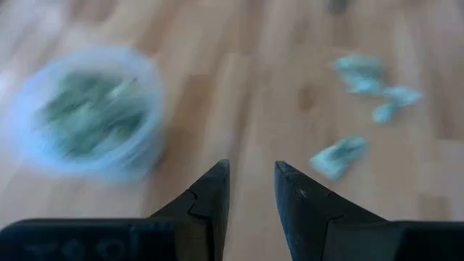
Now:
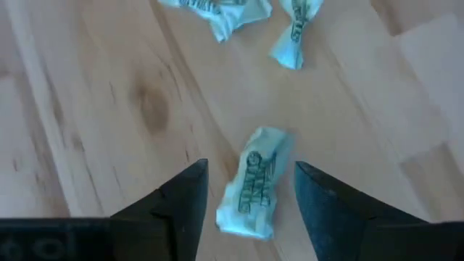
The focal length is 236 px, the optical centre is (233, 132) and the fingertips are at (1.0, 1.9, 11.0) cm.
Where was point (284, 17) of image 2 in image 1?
[386, 100]
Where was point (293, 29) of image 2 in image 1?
[390, 106]
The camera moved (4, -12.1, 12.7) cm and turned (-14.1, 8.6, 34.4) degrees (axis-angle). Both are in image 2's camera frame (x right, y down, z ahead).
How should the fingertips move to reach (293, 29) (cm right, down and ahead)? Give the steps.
In image 1: (390, 106)
Lens distortion: small
Corrected for the turn = (390, 106) rotated by (14.1, -8.6, -34.4) degrees = (299, -27)
Parallax in y = -27 - 29 = -56 px
Pixels from centre = -27 - 132 = -159 px
Depth = (focal length · move down - pixels from centre · move ahead) / parallax = (236 · (-12.1) - (-159) · 12.7) / (-56) = (-2855.6 - (-2019.3)) / (-56) = -836.3 / (-56) = 14.9 cm
Right of the camera = (x - centre x) · depth / focal length = (293 - 233) · 14.9 / 236 = 3.8 cm
Down from the camera = (y - centre y) · depth / focal length = (29 - 132) · 14.9 / 236 = -6.5 cm
From the fingertips = (right, down, depth) - fingertips = (3.8, -6.5, 14.9) - (1.0, 1.9, 11.0) = (2.8, -8.4, 3.9) cm
Between the fingers? no
